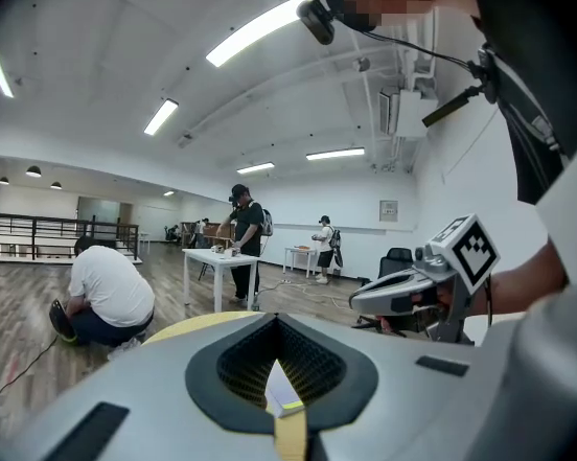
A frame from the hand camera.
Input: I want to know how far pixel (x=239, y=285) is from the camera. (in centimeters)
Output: 213.6 cm.
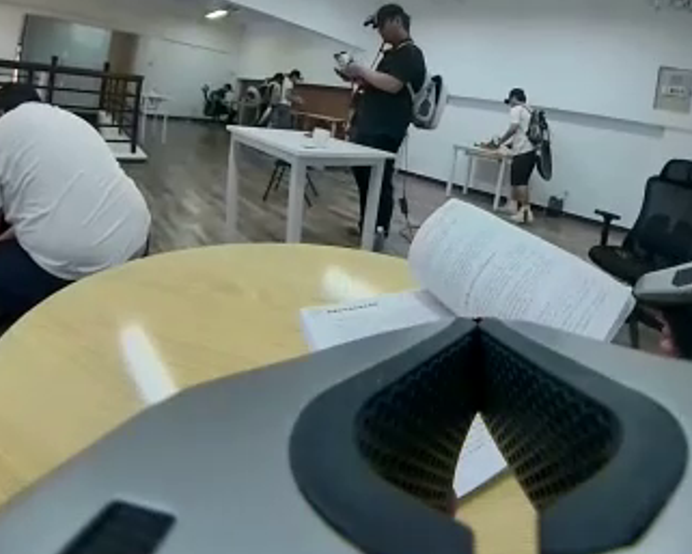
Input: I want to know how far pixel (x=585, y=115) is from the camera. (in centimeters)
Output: 290.7 cm.
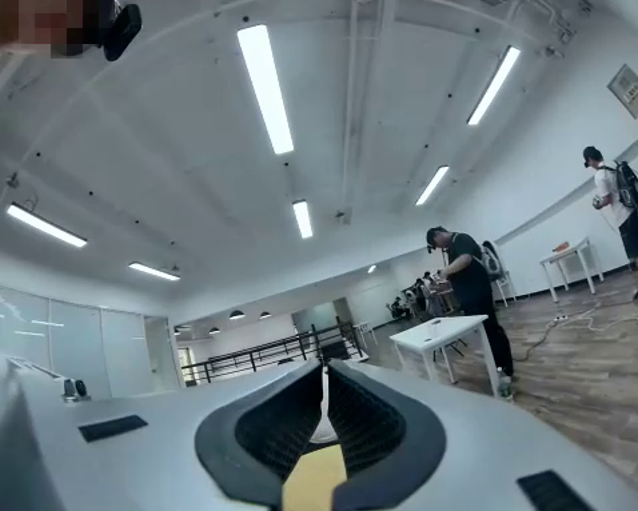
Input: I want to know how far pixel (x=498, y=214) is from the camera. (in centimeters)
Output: 334.9 cm.
